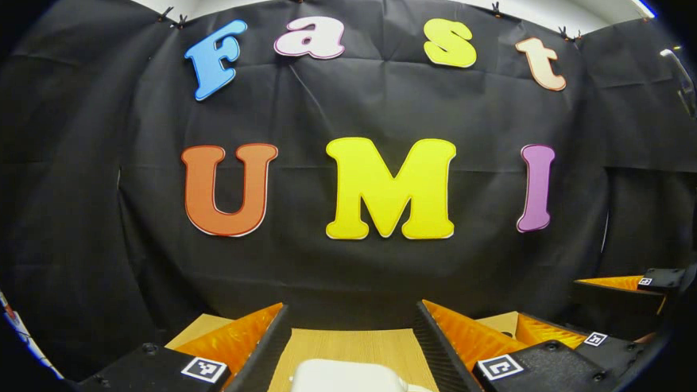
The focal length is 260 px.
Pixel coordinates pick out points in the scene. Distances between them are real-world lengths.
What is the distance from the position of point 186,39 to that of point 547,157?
133.7 centimetres

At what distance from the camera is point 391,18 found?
604 millimetres

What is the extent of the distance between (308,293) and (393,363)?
307 mm

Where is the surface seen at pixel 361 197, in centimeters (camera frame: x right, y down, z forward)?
(3.1, 0.4, 60.9)

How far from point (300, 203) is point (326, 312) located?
34.9 centimetres

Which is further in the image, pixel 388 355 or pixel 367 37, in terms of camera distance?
pixel 367 37

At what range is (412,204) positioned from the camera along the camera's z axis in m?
0.605

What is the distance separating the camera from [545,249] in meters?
0.605

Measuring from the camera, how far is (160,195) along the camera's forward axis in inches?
23.11

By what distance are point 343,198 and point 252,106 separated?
0.382 m

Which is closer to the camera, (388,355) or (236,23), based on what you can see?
(388,355)

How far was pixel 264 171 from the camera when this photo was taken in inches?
24.27

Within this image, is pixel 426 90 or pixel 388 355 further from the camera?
pixel 426 90

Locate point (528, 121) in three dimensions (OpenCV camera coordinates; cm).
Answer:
(55.7, -26.7, 60.3)

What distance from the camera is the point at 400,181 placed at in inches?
23.80

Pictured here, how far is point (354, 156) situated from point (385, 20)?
530 millimetres

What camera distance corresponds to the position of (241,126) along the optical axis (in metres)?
0.620

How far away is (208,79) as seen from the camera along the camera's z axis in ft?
2.006

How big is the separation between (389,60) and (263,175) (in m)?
0.496

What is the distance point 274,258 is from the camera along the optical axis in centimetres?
61.9

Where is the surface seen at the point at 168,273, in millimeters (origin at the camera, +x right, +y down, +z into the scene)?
(-564, 269, 605)
